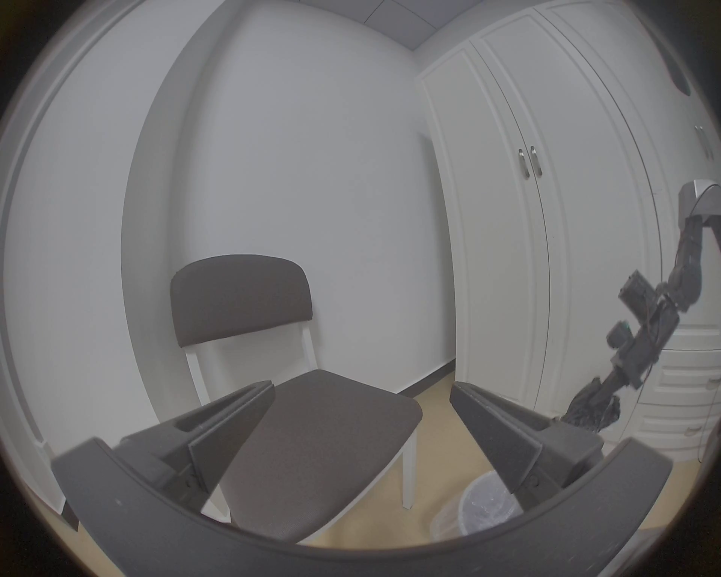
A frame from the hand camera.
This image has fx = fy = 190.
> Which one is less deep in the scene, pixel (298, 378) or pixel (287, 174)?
pixel (298, 378)
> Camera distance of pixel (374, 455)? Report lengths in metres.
0.246 m
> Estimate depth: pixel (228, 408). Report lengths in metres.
0.060 m
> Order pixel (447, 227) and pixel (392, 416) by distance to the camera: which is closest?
pixel (392, 416)
